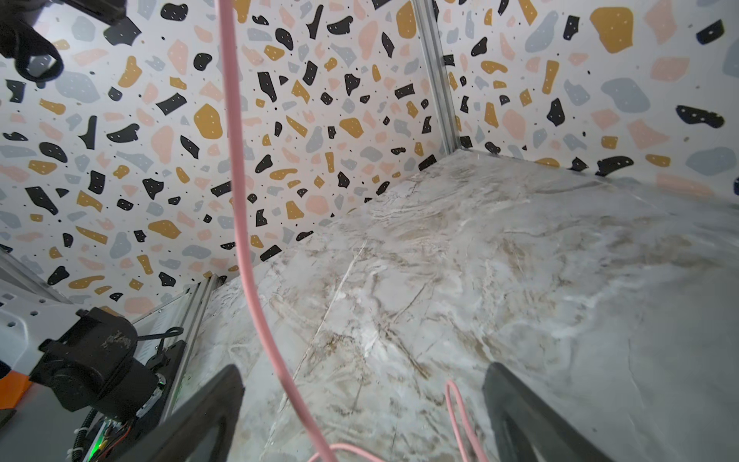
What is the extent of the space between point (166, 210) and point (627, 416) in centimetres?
78.1

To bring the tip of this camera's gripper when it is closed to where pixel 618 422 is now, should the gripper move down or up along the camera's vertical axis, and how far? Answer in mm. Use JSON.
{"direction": "down", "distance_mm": 82}

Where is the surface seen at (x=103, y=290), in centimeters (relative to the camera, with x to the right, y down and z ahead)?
(-61.2, 13.7, 61.0)

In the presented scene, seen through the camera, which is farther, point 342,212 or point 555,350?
point 342,212

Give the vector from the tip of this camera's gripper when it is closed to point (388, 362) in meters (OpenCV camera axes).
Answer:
(0.029, 0.093, 0.201)

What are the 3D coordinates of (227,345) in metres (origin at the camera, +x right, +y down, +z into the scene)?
(-0.227, 0.182, 0.433)

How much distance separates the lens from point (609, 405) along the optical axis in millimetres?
198

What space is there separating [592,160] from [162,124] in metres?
0.81

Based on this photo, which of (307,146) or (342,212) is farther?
(342,212)

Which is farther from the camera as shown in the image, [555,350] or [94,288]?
[94,288]

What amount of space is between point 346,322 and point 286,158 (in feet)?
1.39

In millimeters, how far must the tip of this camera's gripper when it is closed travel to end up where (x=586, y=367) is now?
238

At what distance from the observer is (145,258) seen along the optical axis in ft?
2.02

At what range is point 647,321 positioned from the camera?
23.0cm

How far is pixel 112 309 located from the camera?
2.065 feet

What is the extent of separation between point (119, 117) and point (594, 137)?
86.3 centimetres

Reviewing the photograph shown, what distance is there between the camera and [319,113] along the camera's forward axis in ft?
2.05

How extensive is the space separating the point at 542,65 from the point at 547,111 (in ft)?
0.24

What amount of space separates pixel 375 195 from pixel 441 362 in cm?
51.7

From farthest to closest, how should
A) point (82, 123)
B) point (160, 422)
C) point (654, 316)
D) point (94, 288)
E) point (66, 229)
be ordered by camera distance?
point (94, 288) → point (66, 229) → point (82, 123) → point (160, 422) → point (654, 316)

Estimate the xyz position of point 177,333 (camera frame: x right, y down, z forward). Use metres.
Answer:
(-0.316, 0.167, 0.440)

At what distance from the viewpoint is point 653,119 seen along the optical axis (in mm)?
338

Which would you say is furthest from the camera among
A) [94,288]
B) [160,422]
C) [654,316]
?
[94,288]

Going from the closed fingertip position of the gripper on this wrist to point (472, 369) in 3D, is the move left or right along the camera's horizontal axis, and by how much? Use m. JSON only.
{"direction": "right", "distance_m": 0.108}

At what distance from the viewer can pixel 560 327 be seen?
25.4cm

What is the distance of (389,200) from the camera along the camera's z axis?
0.61 metres

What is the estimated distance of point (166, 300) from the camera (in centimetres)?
66.0
